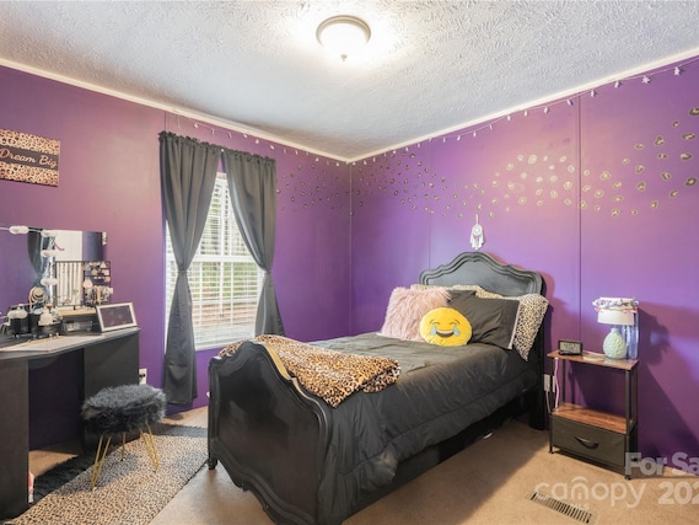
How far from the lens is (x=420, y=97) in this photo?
2.97m

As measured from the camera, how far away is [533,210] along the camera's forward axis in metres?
3.02

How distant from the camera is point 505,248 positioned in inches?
126

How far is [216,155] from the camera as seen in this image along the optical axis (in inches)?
134

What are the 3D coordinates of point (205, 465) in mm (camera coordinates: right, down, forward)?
(-895, 1266, 2400)

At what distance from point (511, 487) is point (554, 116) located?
2.62 m

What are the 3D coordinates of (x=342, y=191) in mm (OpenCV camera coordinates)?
(-83, -848, 4531)

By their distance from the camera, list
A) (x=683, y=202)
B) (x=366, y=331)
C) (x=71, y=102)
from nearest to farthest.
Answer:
(x=683, y=202) < (x=71, y=102) < (x=366, y=331)

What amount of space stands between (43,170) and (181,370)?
175 centimetres

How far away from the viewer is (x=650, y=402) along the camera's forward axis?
95.7 inches

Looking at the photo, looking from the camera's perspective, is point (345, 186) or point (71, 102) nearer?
point (71, 102)

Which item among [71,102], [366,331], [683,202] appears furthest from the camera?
[366,331]

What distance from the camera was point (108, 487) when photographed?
2158 millimetres

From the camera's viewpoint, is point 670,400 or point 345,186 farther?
point 345,186

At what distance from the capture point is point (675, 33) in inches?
83.7

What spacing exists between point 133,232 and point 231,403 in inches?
66.6

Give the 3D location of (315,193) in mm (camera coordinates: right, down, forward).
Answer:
(-379, -768, 4257)

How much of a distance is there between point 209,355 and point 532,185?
315 cm

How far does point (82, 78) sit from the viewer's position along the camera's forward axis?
2.74 metres

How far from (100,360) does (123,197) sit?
1.22m

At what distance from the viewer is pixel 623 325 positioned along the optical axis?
7.92ft

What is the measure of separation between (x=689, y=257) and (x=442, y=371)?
171 cm
